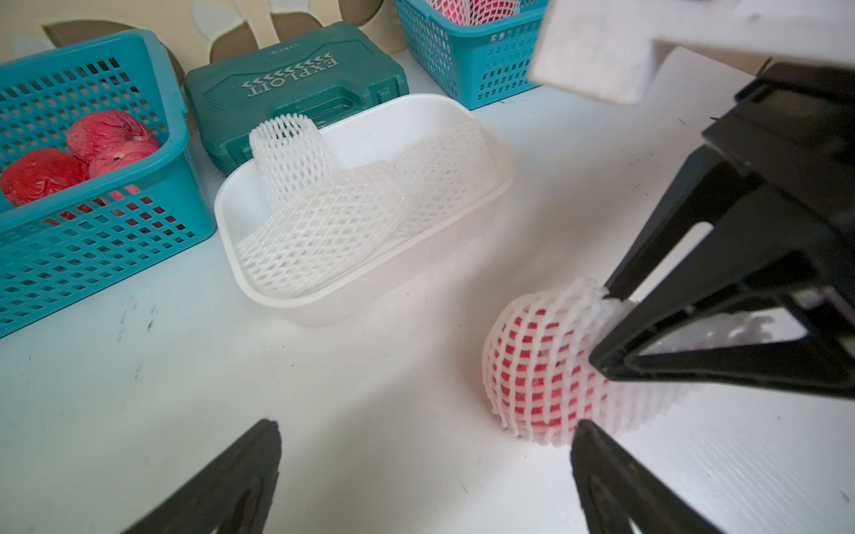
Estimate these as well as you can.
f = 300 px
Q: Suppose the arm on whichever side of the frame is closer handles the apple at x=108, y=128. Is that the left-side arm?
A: Yes.
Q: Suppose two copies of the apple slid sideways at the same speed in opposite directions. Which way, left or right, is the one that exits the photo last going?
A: Right.
